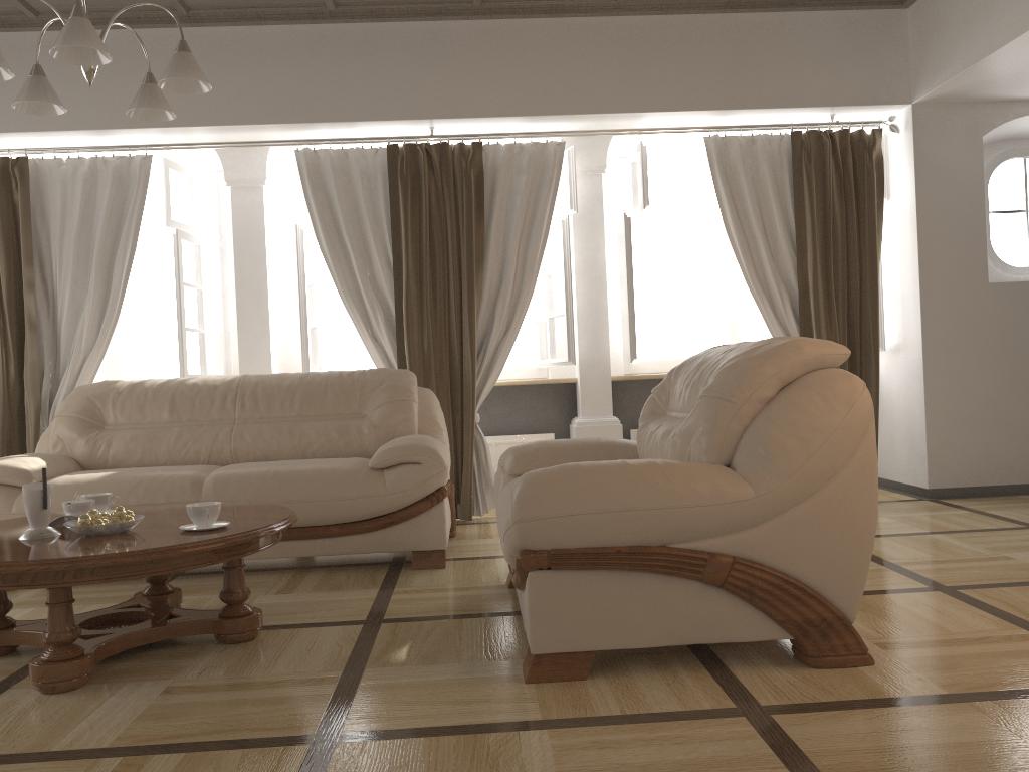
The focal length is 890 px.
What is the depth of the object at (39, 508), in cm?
273.6
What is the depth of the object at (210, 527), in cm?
274.4
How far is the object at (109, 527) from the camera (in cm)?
275.3
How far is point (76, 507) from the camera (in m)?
2.868
